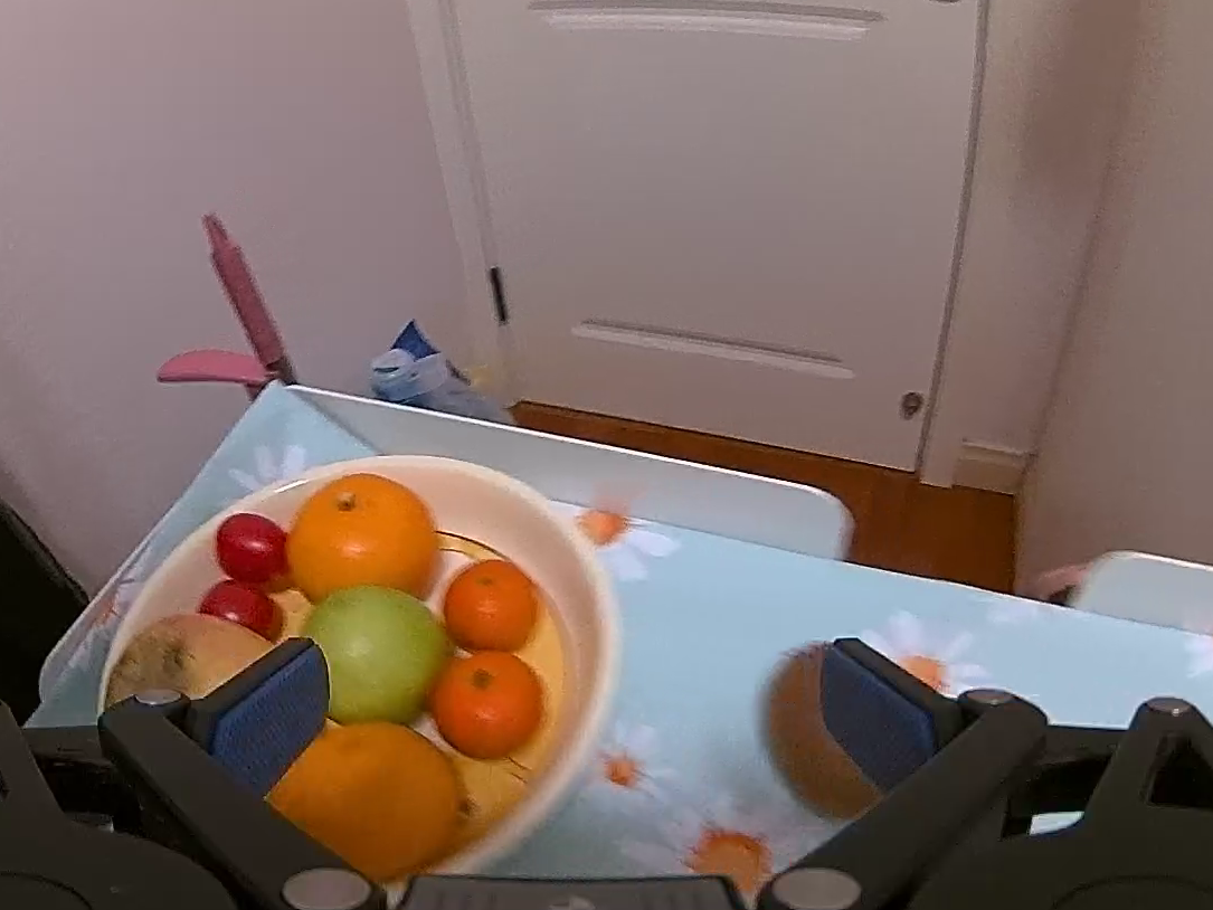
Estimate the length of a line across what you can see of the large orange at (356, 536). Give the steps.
Real size ≈ 5.8 cm
Endpoints: (288, 539), (436, 533)
Size in the image = √((436 − 288)² + (539 − 533)²) = 148 px
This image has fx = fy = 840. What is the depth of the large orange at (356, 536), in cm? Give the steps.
Distance = focal length × real size ÷ size in the image = 840 × 5.8 ÷ 148 = 32.9 cm
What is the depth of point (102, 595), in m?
0.307
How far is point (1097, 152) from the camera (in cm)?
88.3
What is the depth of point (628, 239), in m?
1.291
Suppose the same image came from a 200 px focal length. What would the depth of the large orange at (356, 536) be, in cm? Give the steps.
Distance = focal length × real size ÷ size in the image = 200 × 5.8 ÷ 148 = 7.8 cm
